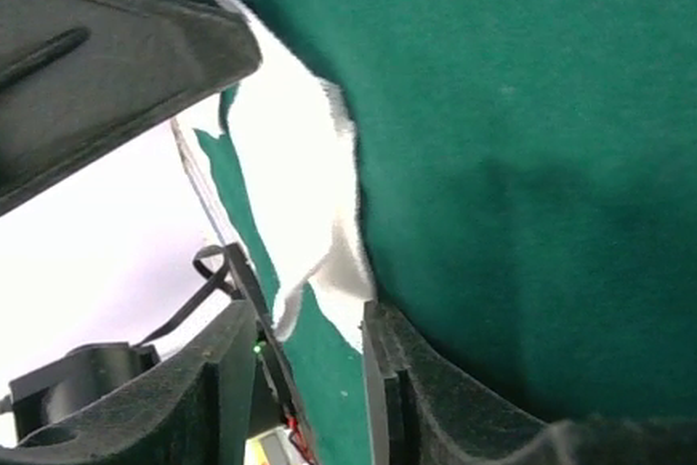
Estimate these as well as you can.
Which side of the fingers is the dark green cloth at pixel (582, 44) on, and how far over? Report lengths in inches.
Right: 1.1 inches.
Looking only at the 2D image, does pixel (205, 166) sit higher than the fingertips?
Yes.
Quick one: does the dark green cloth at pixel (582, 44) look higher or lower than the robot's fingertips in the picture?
Higher.
